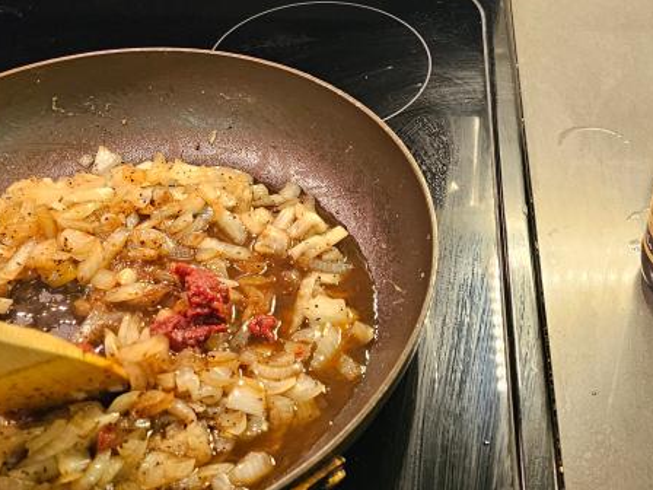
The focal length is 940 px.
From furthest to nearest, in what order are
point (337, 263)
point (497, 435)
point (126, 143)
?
point (126, 143), point (337, 263), point (497, 435)

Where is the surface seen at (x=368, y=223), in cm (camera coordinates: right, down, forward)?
(3, -2, 78)

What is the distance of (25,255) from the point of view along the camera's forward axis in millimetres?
775

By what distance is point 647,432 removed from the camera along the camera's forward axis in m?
0.61

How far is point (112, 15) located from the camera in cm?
99

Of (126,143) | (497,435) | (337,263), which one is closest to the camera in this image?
(497,435)

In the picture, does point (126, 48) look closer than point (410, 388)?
No

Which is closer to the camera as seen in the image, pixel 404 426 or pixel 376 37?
pixel 404 426

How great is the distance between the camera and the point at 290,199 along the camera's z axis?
2.65 ft

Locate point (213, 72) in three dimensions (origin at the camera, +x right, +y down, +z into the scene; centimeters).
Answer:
(-10, -15, 86)

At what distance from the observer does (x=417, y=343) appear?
61 cm

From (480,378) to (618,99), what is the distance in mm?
358

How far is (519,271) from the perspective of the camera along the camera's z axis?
0.68m

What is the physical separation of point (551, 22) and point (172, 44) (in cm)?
38

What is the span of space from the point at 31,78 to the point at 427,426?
489mm

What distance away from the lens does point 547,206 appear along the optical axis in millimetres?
756

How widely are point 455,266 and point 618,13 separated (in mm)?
427

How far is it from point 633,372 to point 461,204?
0.20 metres

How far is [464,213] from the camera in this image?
2.44 ft

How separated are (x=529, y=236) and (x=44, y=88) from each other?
456 mm

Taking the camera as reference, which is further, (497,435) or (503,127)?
(503,127)

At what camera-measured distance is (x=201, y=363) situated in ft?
2.21

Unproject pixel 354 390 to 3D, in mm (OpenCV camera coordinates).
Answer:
(21, 99, 657)
